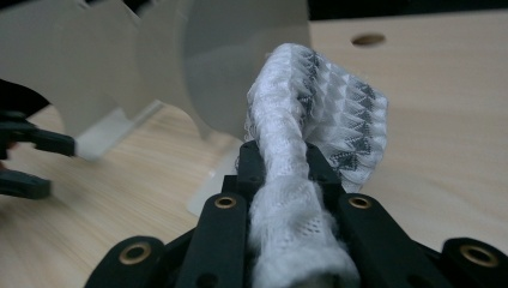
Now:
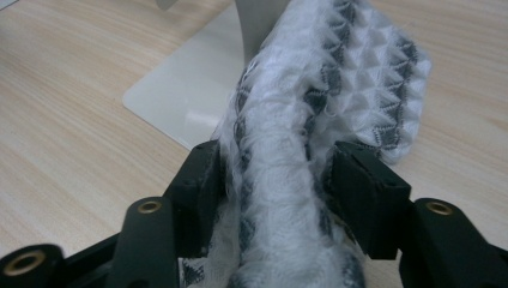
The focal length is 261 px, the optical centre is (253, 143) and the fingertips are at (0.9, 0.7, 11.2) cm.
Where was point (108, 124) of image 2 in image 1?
[177, 218]
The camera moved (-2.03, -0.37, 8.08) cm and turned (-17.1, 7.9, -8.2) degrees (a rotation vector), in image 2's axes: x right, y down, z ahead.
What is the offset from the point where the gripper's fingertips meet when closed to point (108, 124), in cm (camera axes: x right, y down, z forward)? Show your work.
In image 1: (177, 218)
Lens distortion: small
With the camera's turn undone = (177, 218) rotated by (17.1, -7.9, 8.2) degrees = (135, 126)
Disparity in x = 135 - 108 = 27 px
Pixels from centre = 135 - 253 = -118 px
Depth = (focal length * move right - pixels from centre * move ahead) / disparity = (261 * (-2.03) - (-118) * 8.08) / 27 = (-529.83 - (-953.44)) / 27 = 423.61 / 27 = 15.7 cm
Right of the camera = (x - centre x) * depth / focal length = (108 - 253) * 15.7 / 261 = -8.7 cm
Down from the camera = (y - centre y) * depth / focal length = (124 - 143) * 15.7 / 261 = -1.1 cm
From the fingertips = (right, down, depth) - fingertips = (-8.7, -1.1, 15.7) - (0.9, 0.7, 11.2) = (-9.6, -1.8, 4.5) cm
Is that point where the fingertips would close? no
